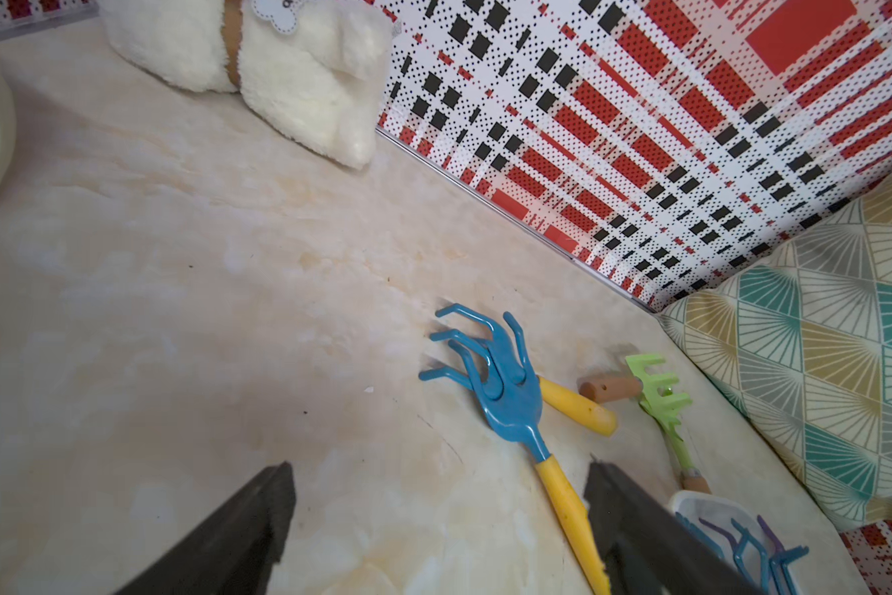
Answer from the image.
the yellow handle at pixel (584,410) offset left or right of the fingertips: 142 millimeters right
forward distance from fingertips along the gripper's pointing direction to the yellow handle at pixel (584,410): 180 millimeters
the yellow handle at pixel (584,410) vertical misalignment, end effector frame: 156 millimeters down
